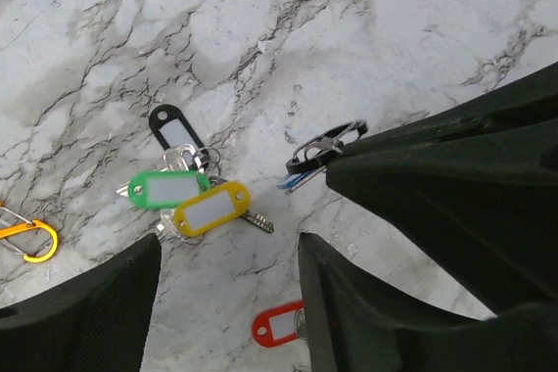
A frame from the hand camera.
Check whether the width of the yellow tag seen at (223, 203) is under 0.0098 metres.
No.

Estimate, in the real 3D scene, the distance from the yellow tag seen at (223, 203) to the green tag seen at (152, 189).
0.043 metres.

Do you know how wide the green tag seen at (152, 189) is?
0.022 metres.

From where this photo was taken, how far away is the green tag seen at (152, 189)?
0.228 metres.

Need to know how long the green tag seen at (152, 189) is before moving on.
0.047 metres.

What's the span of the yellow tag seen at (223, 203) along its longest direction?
0.049 metres.

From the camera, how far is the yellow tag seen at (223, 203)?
0.235 metres.

